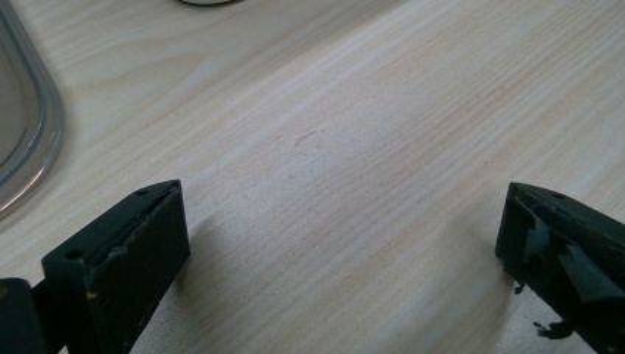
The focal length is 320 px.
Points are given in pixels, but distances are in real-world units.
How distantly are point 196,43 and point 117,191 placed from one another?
70mm

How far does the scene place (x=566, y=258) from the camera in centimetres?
6.2

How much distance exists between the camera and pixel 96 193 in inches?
4.08

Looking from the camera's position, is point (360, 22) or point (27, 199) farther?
point (360, 22)

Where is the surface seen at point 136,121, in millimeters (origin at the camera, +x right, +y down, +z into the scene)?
(-64, -20, 116)

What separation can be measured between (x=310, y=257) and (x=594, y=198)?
0.093 meters

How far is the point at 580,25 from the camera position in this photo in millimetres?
137

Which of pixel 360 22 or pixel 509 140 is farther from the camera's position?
pixel 360 22

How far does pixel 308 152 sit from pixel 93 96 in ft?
0.286

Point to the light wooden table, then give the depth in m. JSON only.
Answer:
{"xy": [354, 133], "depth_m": 0.113}

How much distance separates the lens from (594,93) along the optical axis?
121mm

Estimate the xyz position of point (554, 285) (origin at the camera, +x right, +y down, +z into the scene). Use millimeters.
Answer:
(51, 23, 66)

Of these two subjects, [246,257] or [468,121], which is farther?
[468,121]

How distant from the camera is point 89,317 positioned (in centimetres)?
5.3

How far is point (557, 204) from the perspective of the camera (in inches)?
2.71

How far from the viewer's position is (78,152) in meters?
0.111

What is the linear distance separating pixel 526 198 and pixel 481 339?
40mm

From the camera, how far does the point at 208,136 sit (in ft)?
0.372
